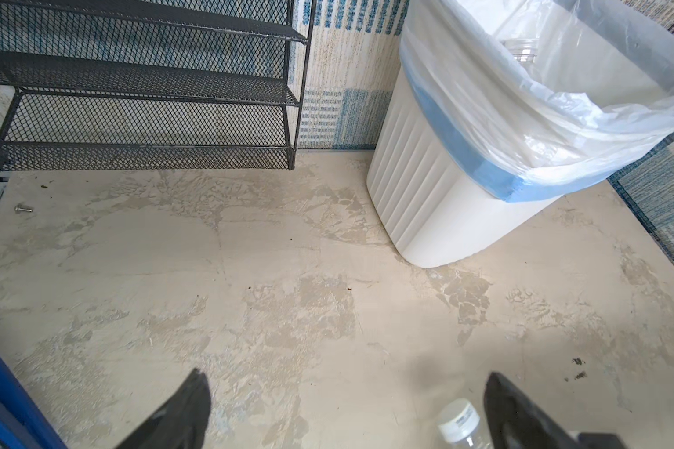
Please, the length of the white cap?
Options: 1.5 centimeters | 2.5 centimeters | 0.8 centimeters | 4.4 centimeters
4.4 centimeters
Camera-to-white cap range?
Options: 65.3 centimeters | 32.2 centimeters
32.2 centimeters
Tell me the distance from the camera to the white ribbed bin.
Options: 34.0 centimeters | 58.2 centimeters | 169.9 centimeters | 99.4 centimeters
34.0 centimeters
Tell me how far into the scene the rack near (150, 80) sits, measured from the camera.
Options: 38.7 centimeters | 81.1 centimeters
38.7 centimeters
